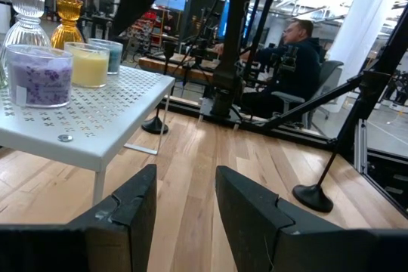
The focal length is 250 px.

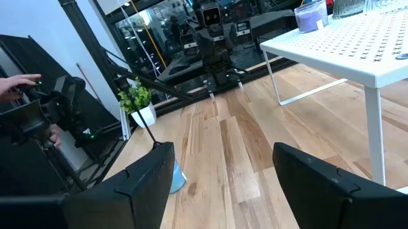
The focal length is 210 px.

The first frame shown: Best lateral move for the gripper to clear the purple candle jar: right.
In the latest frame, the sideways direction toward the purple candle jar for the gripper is right.
